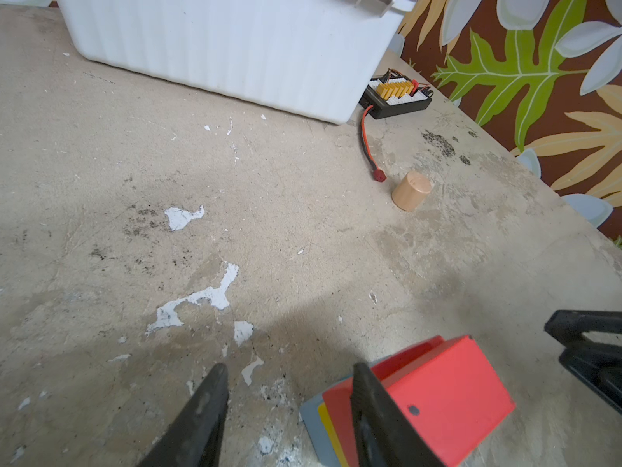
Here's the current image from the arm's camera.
Seen from the camera, point <10, 109> lies at a depth of 19.9 centimetres.
Comparing point <169, 436> and point <52, 248>, the smaller distance from the camera belongs to point <169, 436>.
The z-distance from the camera to point <332, 225> is 25.3 centimetres.
Given point <168, 445> and point <146, 300>, the farther one from the lens is point <146, 300>.
From where the picture was taken, point <149, 391> is about 14.1 centimetres away.
